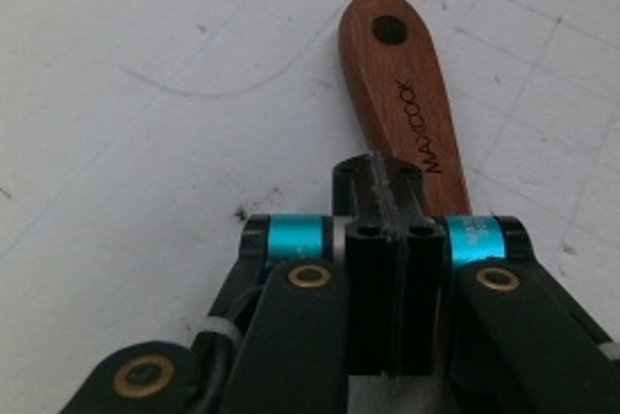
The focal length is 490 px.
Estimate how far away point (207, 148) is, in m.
0.12
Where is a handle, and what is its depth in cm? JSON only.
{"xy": [389, 62], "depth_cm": 10.7}
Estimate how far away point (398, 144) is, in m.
0.10
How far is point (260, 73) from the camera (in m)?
0.14
